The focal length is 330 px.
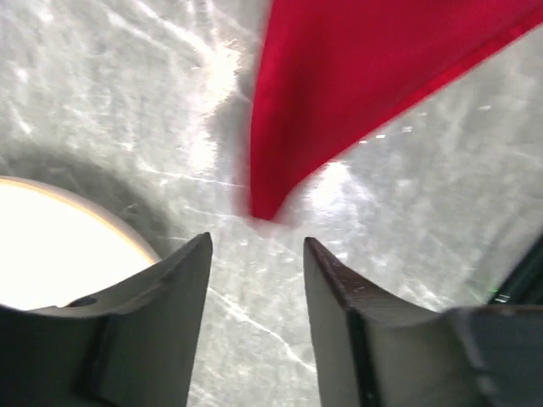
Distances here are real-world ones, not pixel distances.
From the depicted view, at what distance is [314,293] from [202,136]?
0.124 metres

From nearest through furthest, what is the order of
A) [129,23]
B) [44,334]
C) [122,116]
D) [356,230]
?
[44,334] → [129,23] → [122,116] → [356,230]

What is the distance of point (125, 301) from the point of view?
0.077 metres

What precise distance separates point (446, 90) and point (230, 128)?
4.91 inches

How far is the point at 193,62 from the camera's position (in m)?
0.183

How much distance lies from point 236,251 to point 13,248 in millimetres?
145

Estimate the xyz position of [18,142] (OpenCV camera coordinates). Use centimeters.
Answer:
(-15.8, -4.0, 20.5)

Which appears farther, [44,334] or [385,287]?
[385,287]

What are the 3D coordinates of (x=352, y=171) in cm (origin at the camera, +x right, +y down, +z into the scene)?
(5.1, -2.1, 20.6)

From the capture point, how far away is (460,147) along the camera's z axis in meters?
0.197

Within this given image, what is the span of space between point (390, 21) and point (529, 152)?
116mm

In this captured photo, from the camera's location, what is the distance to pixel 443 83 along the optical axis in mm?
183

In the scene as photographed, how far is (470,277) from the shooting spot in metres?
0.237

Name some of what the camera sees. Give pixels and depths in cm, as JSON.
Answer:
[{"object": "rounded cream plate", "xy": [50, 246], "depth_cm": 21.5}]

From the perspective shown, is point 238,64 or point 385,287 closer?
point 238,64

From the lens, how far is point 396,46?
17.6 centimetres

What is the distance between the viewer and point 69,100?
0.634 feet

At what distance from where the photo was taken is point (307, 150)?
0.662 ft
